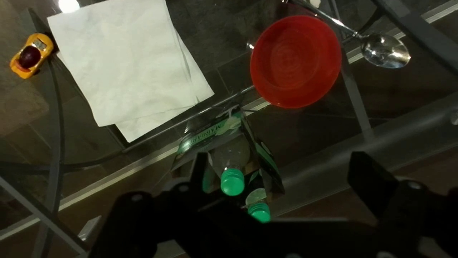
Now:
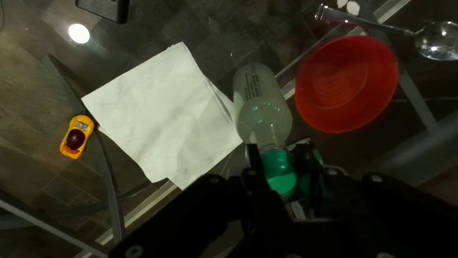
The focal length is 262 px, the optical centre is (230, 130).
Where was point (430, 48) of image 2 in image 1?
[371, 52]
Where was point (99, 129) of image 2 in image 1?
[57, 54]
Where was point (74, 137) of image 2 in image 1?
[29, 54]
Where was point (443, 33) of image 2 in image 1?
[382, 41]
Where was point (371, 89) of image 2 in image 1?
[319, 77]
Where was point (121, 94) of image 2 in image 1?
[89, 23]
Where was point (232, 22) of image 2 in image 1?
[219, 25]
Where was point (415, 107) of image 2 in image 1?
[355, 110]
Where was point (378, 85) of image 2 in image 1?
[324, 73]
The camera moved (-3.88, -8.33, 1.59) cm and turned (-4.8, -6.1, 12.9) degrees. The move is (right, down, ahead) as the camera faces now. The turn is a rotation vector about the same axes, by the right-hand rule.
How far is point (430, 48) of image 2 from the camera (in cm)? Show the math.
Match in image 1: (371, 52)
Lens distortion: small
Without the rotation = (371, 52) rotated by (4.8, 6.1, -12.9) degrees = (389, -15)
Shift in y = -15 − 48 = -63 px
Pixels from centre = -15 − 130 = -145 px
Depth = (focal length × move down − pixels from centre × move ahead) / shift = (262 × (-8.33) − (-145) × 1.59) / (-63) = (-2182.46 − (-230.55)) / (-63) = -1951.91 / (-63) = 31.0 cm
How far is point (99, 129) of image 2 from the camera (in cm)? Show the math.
Match in image 1: (57, 54)
Lens distortion: small
Without the rotation = (57, 54) rotated by (4.8, 6.1, -12.9) degrees = (77, 72)
Shift in y = 72 − 129 = -57 px
Pixels from centre = 72 − 130 = -58 px
Depth = (focal length × move down − pixels from centre × move ahead) / shift = (262 × (-8.33) − (-58) × 1.59) / (-57) = (-2182.46 − (-92.22)) / (-57) = -2090.24 / (-57) = 36.7 cm
